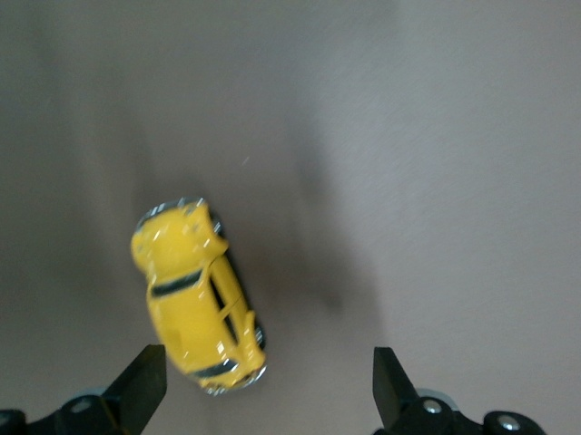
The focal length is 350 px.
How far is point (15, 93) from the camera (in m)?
0.203
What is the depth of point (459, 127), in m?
0.189
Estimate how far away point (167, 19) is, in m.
0.192
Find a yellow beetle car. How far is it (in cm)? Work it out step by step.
Location: (211, 333)
Opposite edges: (151, 315), (238, 281)
Size in the image = √((238 − 151)² + (315 − 281)²) = 93 px
Physical size ≈ 5.0 cm
Distance = focal length × physical size / size in the image = 350 × 5.0 / 93 = 18.8 cm
